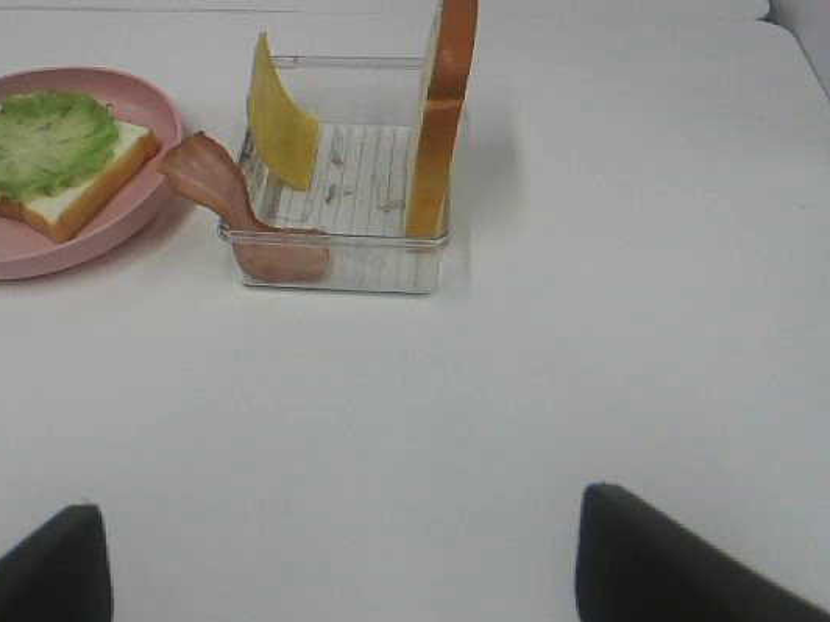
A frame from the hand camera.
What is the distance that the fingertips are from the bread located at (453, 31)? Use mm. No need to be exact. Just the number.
345
